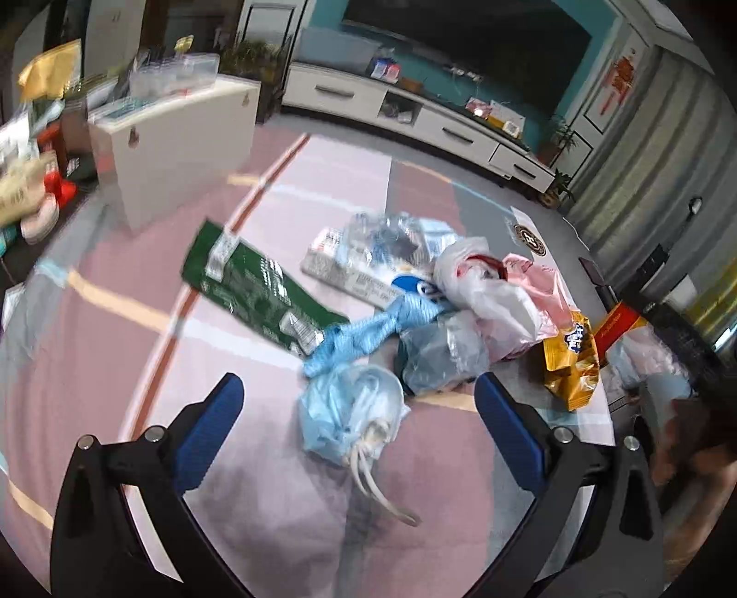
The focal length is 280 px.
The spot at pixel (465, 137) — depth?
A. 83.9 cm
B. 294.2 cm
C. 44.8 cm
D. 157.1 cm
D
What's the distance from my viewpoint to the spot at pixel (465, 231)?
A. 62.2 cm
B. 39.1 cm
B
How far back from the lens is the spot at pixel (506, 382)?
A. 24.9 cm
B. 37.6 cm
A
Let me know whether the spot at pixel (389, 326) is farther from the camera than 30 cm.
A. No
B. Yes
A
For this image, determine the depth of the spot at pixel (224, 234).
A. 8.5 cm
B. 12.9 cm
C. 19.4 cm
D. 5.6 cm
C
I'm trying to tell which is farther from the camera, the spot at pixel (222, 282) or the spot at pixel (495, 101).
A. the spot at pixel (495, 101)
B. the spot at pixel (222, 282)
A
